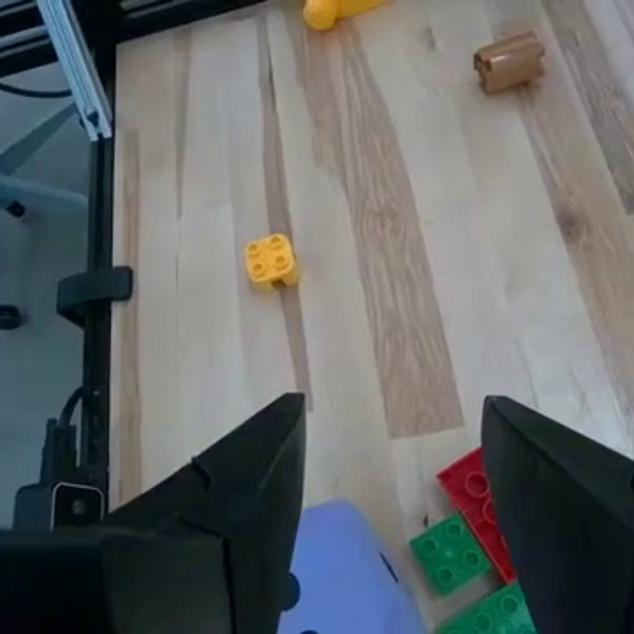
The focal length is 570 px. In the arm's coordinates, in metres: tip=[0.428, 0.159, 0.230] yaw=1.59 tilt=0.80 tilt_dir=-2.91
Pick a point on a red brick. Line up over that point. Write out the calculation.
Red brick: at (469, 493)
Where the gripper would land: (448, 516)
Error right in the picture ≈ 0.012 m
Error up in the picture ≈ 0.011 m
Picture right, in the arm's axes = (cos(yaw), sin(yaw)) = (cos(1.59), sin(1.59)) = (-0.019, 1.000)
Picture up, in the arm's axes = (-sin(yaw), cos(yaw)) = (-1.000, -0.019)
Move = error right × picture right + error up × picture up = 0.012 × (-0.019, 1.000) + 0.011 × (-1.000, -0.019) = (-0.011, 0.012) m
Target = tip + move = (0.428, 0.159) + (-0.011, 0.012) = (0.417, 0.171) m
Length of the move = √((-0.011)² + 0.012²) = 0.016 m
Lined up already (within 0.02 m)? 0.016 < 0.02, so yes
